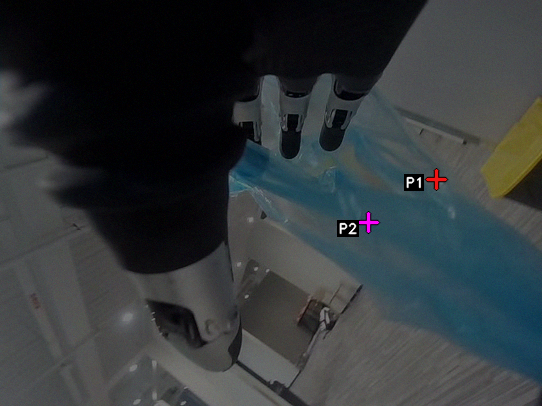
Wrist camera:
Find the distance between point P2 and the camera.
about 15.5 cm

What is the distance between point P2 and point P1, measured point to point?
about 4.8 cm

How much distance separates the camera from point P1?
about 15.5 cm

